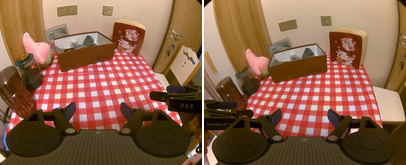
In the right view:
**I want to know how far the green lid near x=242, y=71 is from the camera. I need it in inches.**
17.9

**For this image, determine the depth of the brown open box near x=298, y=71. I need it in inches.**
21.3

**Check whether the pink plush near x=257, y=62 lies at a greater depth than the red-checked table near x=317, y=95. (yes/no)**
yes

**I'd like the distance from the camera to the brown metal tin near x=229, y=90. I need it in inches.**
13.7

